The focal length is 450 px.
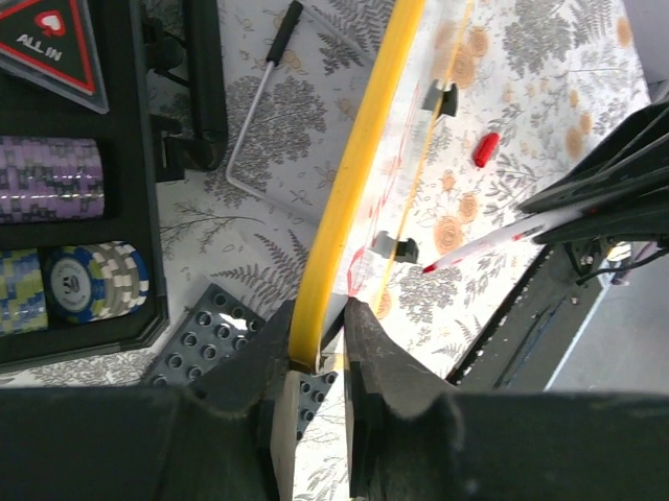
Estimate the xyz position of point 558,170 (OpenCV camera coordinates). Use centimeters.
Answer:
(27.5, -9.8, 55.0)

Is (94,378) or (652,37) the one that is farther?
(652,37)

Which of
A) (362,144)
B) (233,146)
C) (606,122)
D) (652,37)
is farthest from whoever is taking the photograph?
(652,37)

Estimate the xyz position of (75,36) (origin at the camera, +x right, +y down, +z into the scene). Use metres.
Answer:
(-0.128, -0.106, 0.220)

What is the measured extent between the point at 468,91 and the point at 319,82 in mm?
180

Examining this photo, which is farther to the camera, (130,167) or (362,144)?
(130,167)

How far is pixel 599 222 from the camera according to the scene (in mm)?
198

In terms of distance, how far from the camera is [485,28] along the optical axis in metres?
0.470

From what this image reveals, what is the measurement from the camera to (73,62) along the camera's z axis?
0.721 feet

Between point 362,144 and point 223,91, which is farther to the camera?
point 223,91

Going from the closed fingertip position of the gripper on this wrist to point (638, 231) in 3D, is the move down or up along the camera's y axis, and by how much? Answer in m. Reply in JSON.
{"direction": "up", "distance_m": 0.029}

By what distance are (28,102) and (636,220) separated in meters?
0.281

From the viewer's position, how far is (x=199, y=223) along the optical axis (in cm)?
30.5

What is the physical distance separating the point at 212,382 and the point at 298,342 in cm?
2.7

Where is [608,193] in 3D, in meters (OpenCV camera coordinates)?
(0.119, -0.025, 0.194)

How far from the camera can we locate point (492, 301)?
48.2 cm

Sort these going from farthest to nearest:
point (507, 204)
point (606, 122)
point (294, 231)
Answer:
1. point (606, 122)
2. point (507, 204)
3. point (294, 231)

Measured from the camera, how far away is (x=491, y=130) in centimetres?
47.7

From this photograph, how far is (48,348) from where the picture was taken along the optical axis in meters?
0.214

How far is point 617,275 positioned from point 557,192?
523 mm

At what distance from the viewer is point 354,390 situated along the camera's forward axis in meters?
0.083

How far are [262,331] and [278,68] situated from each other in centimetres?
27.8

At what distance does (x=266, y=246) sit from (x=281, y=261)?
0.055 ft

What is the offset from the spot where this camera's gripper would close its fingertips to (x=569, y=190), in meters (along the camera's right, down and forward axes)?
(0.109, -0.047, 0.053)

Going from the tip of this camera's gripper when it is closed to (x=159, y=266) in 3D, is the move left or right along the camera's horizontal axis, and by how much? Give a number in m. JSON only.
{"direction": "left", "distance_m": 0.091}

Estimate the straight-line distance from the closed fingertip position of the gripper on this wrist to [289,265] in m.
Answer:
0.197

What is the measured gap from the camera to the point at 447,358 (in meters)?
0.445
